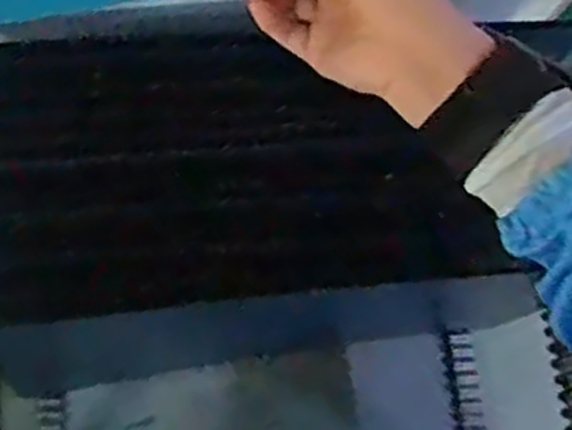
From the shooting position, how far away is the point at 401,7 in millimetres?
506

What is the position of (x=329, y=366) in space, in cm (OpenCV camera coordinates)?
(4.4, 16.3, 99.7)

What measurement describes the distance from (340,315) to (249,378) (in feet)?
0.406

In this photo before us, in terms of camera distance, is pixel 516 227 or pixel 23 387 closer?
pixel 516 227

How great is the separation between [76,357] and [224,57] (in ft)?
1.395

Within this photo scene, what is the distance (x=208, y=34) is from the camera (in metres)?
0.689

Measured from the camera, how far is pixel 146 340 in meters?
0.970

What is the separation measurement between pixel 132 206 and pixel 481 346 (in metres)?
0.448

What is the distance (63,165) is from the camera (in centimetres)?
72.0

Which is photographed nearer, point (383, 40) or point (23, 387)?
point (383, 40)

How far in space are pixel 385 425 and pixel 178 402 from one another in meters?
0.221

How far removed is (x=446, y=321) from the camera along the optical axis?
3.287 feet

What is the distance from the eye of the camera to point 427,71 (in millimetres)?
498

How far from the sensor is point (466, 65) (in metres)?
0.491

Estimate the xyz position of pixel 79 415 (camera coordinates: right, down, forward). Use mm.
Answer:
(-224, 216, 944)

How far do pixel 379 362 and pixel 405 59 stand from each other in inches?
21.80

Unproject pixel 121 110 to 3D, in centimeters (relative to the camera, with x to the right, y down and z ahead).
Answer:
(-13.7, -8.6, 71.0)

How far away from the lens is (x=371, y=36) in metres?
0.516

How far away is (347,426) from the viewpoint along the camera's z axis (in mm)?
988

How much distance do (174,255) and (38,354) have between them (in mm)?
306
